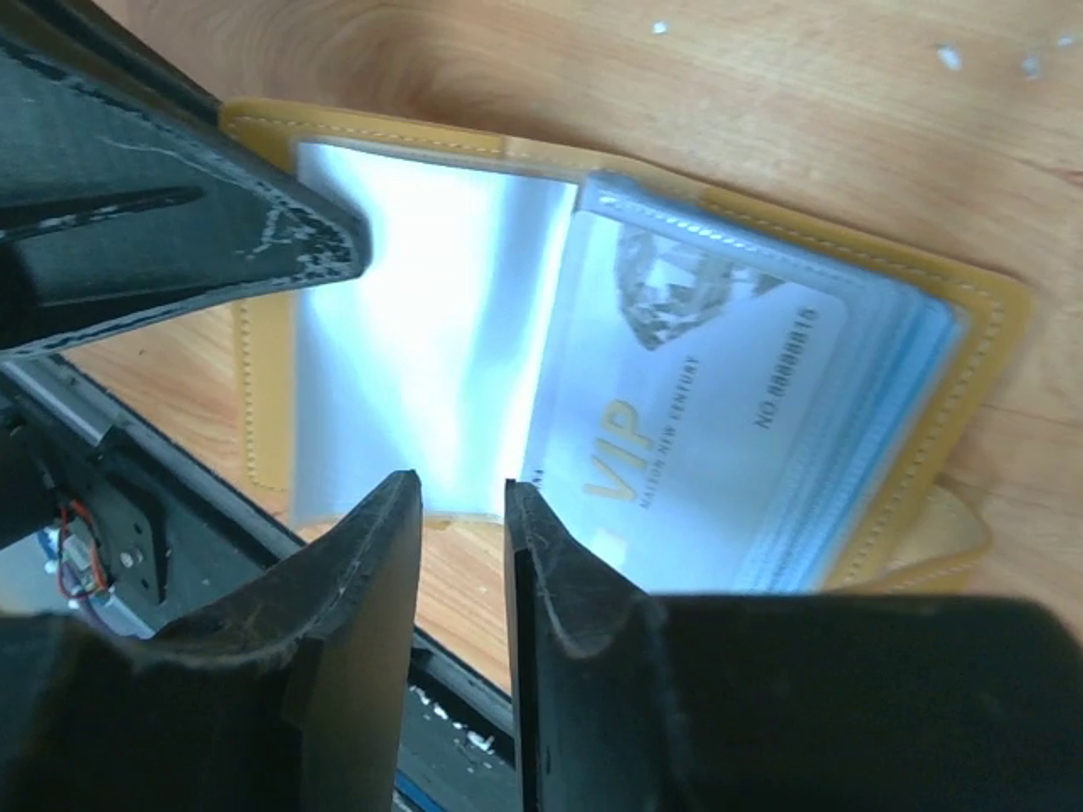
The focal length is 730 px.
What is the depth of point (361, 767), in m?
0.09
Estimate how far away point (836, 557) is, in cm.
14.7
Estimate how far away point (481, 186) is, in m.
0.15
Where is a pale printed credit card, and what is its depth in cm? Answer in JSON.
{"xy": [692, 342], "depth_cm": 14.3}
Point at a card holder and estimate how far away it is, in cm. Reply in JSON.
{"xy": [916, 542], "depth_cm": 14.2}
